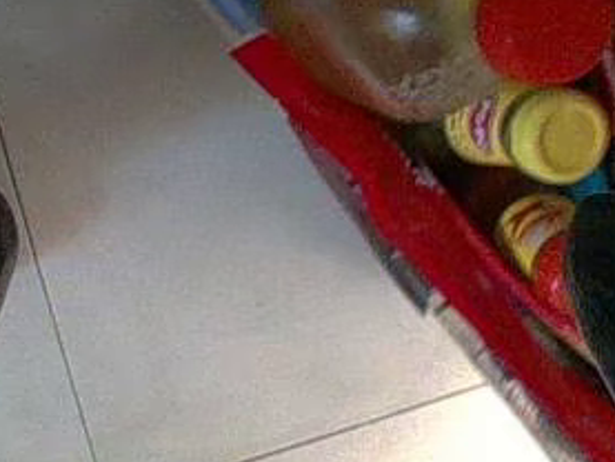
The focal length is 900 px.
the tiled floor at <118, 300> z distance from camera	67.1cm.
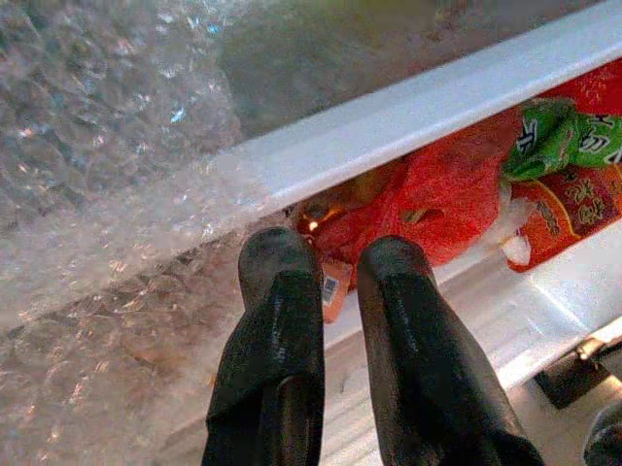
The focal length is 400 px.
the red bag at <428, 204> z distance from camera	29.1cm.
